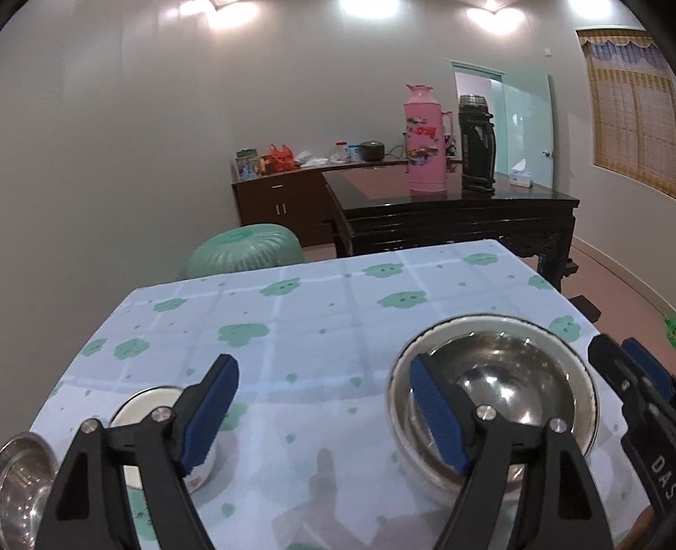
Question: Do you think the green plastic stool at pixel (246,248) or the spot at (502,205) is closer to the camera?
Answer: the spot at (502,205)

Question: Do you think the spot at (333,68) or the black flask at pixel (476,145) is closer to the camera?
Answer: the black flask at pixel (476,145)

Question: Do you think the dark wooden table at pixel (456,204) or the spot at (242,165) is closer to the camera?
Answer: the dark wooden table at pixel (456,204)

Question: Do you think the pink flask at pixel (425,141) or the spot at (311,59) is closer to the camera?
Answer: the pink flask at pixel (425,141)

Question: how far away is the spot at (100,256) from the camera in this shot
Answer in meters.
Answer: 0.643 m

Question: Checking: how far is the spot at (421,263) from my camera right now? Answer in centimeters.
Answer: 44.4 cm

